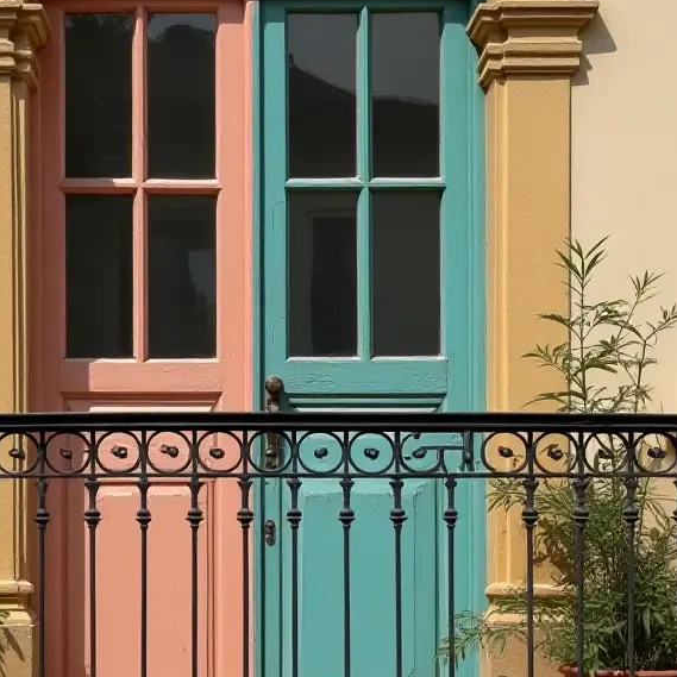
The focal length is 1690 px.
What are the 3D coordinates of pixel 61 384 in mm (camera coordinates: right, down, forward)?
(-945, 158, 5724)

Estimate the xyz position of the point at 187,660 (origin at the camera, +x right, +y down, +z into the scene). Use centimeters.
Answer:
(-51, 108, 564)

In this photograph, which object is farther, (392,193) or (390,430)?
(392,193)

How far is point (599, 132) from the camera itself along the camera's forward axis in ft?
18.4

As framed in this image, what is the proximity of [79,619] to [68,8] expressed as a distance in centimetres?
210

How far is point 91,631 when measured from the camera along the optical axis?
536 centimetres

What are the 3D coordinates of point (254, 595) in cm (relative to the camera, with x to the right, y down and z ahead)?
(-29, 87, 572)

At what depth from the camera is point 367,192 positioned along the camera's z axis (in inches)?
229

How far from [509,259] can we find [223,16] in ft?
4.38

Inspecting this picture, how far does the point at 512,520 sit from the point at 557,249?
2.94 ft

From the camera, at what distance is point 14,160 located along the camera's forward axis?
18.1 feet

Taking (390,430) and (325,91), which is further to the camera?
(325,91)

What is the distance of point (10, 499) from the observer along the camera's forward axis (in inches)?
214

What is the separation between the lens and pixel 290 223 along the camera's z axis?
19.1 feet

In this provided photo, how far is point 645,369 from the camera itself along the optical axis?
18.2 ft

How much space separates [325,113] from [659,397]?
1.50 metres

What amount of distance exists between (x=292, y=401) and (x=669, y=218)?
4.57 ft

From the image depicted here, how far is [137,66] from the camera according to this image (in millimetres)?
5822

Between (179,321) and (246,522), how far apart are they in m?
1.08

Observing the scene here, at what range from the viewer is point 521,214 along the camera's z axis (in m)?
5.56
